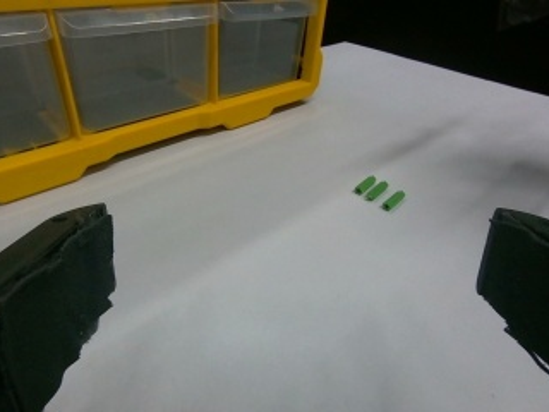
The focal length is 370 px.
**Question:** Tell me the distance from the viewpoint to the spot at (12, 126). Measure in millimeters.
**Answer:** 224 millimeters.

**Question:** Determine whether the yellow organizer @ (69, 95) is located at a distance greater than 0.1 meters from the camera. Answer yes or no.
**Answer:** Yes.

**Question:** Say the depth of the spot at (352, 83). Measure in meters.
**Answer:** 0.491 meters.

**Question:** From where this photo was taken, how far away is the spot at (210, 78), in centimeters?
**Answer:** 31.5 centimeters.

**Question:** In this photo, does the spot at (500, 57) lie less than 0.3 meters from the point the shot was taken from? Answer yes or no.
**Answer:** No.

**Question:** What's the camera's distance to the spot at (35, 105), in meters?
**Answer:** 0.228 meters.

